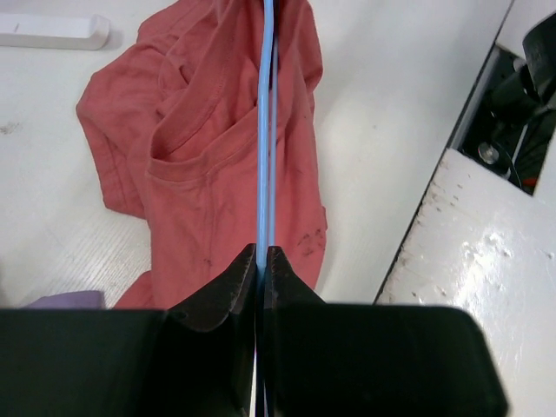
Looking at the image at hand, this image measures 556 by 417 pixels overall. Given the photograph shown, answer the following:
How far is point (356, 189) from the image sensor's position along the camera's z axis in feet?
1.333

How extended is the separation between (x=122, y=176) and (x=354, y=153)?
0.271 m

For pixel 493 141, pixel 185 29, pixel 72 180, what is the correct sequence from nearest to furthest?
pixel 72 180 < pixel 185 29 < pixel 493 141

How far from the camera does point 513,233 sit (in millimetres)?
420

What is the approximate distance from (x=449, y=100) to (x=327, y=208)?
0.800 ft

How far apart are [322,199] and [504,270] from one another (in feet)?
0.776

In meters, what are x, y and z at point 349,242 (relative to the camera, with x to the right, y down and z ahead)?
(0.085, 0.033, 0.387)

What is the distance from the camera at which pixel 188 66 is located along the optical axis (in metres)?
0.372

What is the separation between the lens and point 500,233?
0.417m

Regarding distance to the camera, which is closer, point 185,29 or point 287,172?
point 287,172

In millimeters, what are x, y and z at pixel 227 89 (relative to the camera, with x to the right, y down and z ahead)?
(-40, -105, 288)

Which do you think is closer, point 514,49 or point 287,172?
point 287,172

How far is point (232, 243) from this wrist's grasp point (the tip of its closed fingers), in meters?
0.161

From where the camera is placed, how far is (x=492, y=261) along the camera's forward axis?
1.330 ft

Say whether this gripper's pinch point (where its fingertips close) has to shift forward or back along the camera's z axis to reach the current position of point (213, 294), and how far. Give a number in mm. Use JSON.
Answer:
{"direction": "back", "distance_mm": 60}

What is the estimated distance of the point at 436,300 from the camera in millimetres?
382

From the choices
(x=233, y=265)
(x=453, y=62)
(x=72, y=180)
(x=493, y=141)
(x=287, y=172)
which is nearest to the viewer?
(x=233, y=265)

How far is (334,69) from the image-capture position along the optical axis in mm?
448

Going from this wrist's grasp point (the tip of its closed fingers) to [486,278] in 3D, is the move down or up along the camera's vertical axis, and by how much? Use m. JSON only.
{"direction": "down", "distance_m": 0.060}

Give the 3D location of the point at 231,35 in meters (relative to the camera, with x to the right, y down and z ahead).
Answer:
(-0.034, -0.140, 0.265)

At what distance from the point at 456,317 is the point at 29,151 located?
0.437 metres

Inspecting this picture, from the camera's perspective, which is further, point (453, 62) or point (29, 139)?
point (453, 62)

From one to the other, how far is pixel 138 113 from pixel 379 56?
32.7 centimetres

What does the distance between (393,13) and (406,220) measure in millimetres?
312

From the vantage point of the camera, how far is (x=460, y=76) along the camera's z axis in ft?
1.567

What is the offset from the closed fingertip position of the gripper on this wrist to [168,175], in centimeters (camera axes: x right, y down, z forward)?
(-8.6, -4.9, 14.2)

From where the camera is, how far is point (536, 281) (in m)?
0.407
